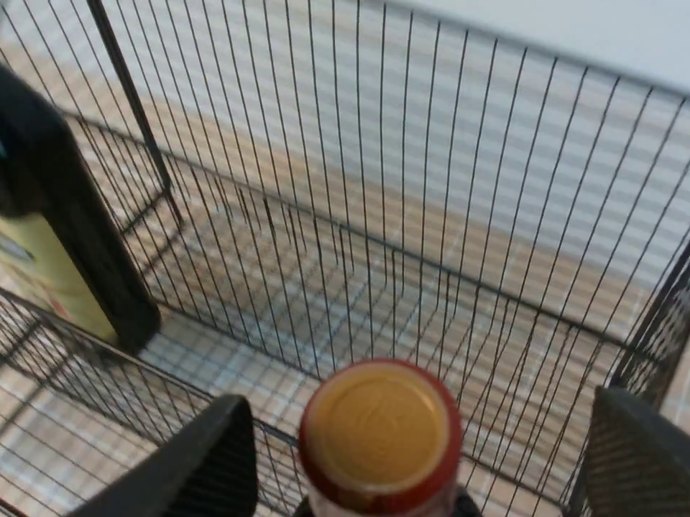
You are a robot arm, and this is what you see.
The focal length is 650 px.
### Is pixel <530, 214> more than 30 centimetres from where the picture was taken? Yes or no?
yes

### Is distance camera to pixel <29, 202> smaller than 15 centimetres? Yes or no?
no

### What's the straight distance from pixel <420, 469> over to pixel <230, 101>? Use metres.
I'd say 0.540 metres.

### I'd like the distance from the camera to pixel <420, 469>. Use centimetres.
Its depth is about 11.9 centimetres.

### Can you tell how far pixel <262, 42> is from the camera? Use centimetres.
The camera is 52.8 centimetres from pixel <262, 42>.

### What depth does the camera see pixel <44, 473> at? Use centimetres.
Roughly 46.5 centimetres from the viewpoint.

